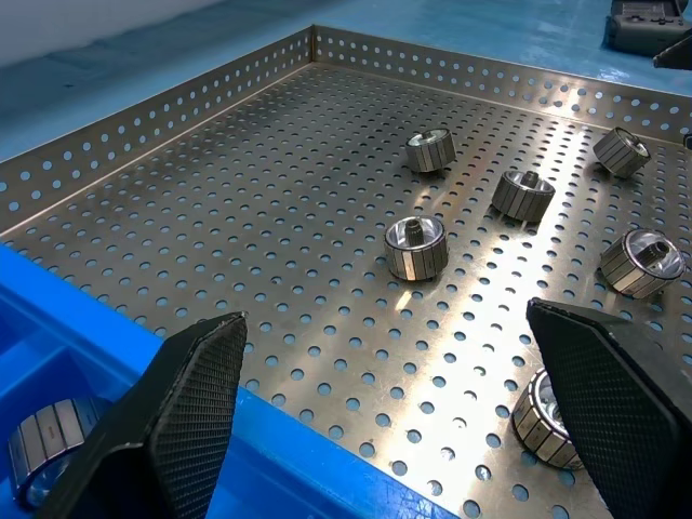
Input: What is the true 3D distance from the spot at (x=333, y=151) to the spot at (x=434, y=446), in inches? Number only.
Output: 9.7
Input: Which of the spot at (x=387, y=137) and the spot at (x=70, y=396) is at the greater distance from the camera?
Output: spot at (x=387, y=137)
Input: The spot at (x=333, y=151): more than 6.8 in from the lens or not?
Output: yes
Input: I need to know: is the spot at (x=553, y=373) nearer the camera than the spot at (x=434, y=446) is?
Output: yes
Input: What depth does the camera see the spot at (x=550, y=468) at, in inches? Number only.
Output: 6.8
